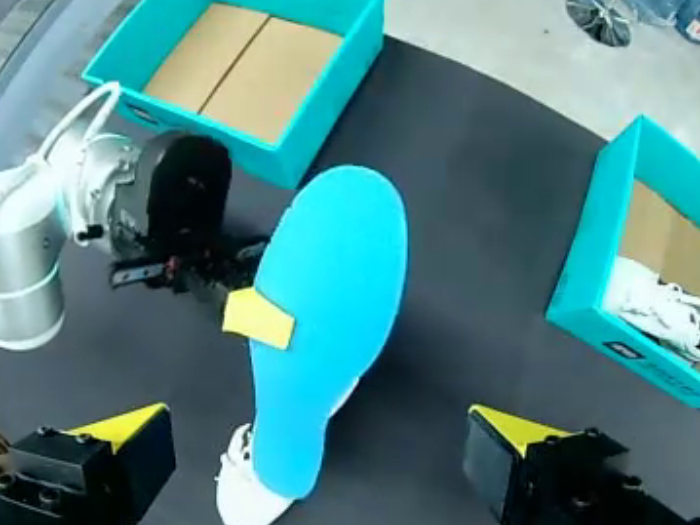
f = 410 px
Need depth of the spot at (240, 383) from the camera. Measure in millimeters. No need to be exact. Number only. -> 533
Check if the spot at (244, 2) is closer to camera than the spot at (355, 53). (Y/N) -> N
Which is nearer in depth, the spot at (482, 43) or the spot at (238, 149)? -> spot at (238, 149)
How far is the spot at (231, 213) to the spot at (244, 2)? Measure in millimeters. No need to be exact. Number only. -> 411
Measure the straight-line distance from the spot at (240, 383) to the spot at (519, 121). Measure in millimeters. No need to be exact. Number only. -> 576
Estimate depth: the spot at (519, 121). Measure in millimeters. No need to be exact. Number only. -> 587
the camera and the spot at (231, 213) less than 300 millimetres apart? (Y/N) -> N
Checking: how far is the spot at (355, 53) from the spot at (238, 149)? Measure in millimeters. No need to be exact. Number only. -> 211
